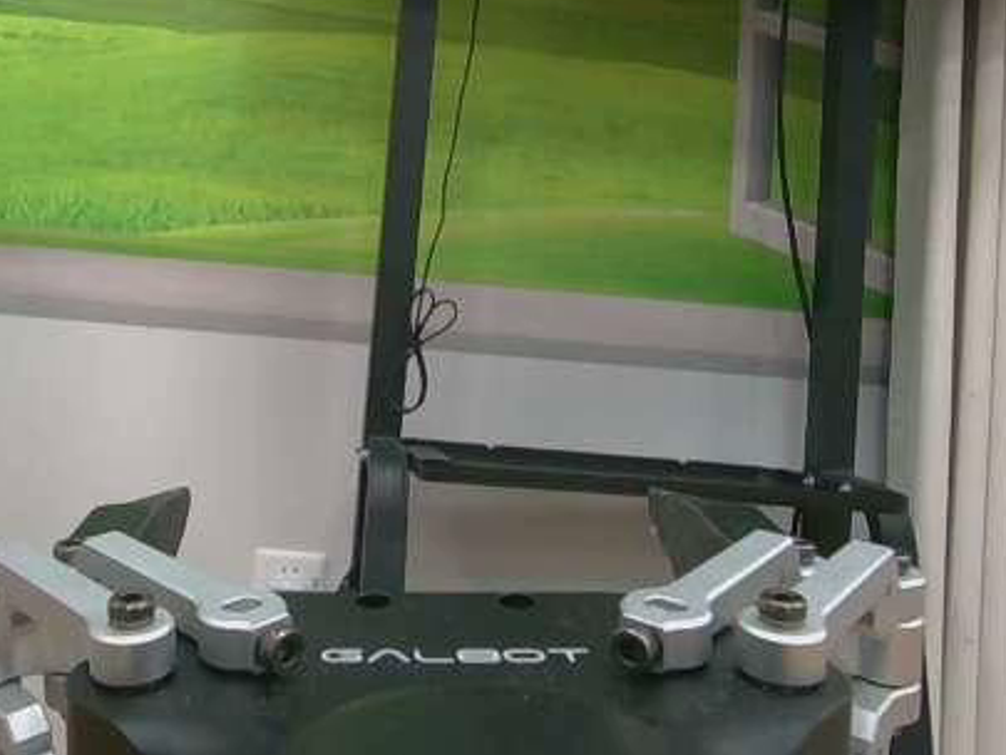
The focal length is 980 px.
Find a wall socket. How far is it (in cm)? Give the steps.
Pixel: (276, 569)
Endpoints: (254, 569), (326, 569)
Apparent size = 326 - 254 = 72 px
True size ≈ 8.7 cm
Depth = focal length · true size / apparent size = 980 · 8.7 / 72 = 118.4 cm
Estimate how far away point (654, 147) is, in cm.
122.7
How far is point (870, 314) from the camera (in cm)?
121.9
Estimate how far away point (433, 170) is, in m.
1.207
